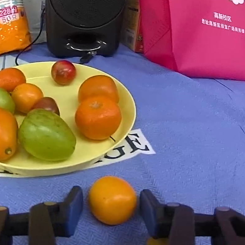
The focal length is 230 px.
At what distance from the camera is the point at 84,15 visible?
12.60 inches

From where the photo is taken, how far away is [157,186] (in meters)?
0.179

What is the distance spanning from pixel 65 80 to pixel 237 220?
0.242 m

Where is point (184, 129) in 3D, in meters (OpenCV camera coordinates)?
(0.069, 0.007, 0.249)

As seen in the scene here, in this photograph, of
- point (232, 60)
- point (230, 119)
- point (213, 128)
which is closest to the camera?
point (213, 128)

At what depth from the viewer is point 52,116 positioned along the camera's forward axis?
0.175m

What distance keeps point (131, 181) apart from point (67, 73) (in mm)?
158

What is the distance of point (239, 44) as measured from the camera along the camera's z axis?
39.6cm

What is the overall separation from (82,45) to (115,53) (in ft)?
0.201

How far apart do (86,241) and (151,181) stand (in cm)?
7.5

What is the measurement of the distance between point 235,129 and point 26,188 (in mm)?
250

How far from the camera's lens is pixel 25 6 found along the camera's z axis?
38.5 centimetres

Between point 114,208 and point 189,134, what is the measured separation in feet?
0.460

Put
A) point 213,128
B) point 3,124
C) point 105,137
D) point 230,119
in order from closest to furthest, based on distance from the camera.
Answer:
point 3,124
point 105,137
point 213,128
point 230,119

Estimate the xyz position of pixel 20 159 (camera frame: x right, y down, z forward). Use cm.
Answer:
(-8.4, 2.9, 17.4)

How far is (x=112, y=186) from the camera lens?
14.1 centimetres

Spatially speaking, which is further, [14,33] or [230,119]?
[14,33]

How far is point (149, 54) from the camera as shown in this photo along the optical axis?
14.20 inches

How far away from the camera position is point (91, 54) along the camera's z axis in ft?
1.134

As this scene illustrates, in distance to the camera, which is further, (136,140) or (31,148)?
(136,140)

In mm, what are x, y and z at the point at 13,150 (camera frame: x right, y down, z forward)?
(-85, 21, 165)

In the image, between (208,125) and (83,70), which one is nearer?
(208,125)

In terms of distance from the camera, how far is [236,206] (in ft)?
0.561
